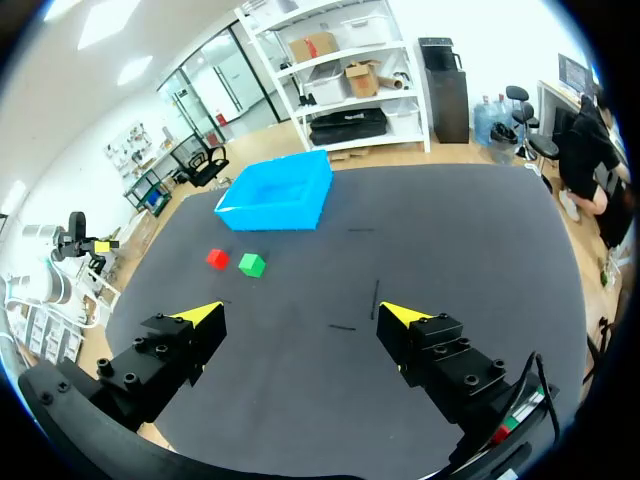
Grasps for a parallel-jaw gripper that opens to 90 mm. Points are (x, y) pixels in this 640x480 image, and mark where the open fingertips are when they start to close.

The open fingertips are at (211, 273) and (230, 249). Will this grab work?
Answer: Yes

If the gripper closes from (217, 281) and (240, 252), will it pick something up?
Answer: No

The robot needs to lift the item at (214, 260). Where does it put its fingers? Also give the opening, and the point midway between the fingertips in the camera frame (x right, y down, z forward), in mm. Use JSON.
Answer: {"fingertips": [[211, 271], [228, 250]], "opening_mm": 58, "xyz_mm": [-187, 59, 420]}

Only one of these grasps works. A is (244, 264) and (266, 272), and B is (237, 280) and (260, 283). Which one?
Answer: A

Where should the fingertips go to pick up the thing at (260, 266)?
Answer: [[249, 285], [260, 253]]

